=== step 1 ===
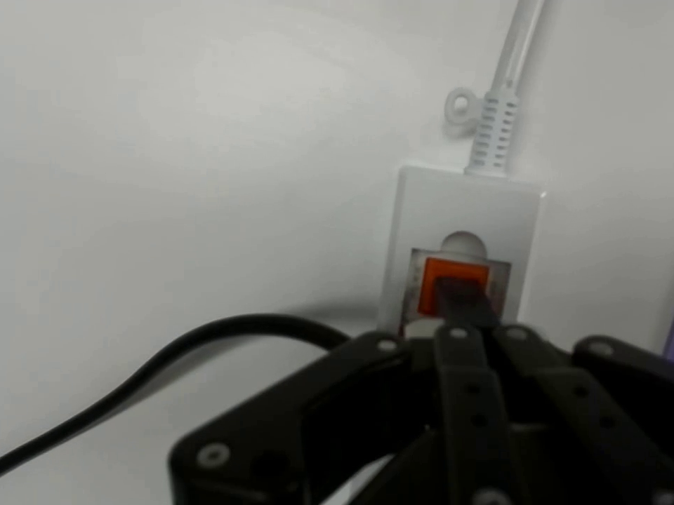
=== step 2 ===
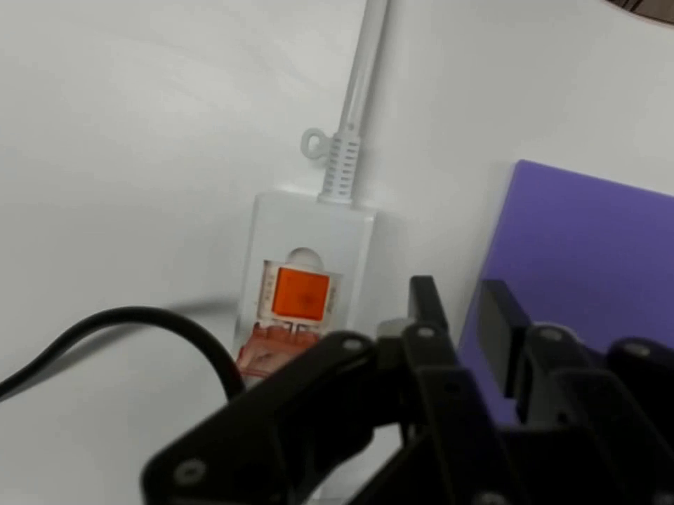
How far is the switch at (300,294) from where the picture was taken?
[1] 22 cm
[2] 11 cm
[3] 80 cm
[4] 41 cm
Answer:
1
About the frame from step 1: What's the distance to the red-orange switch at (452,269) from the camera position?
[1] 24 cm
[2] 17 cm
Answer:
2
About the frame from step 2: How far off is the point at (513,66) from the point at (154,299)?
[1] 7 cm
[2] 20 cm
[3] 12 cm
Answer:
2
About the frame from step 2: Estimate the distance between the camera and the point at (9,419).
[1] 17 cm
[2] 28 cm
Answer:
2
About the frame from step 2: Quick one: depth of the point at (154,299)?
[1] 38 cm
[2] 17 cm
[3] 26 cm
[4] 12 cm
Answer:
3
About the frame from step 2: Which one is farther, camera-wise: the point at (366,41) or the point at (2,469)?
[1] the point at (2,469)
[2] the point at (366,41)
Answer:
1
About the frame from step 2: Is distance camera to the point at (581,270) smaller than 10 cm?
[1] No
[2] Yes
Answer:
1
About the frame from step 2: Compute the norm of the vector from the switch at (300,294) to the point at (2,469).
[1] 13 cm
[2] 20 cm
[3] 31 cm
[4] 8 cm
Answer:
2
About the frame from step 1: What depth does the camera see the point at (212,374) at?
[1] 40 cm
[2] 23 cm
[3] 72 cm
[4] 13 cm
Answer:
2
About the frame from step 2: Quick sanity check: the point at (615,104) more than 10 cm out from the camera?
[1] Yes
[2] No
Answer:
1
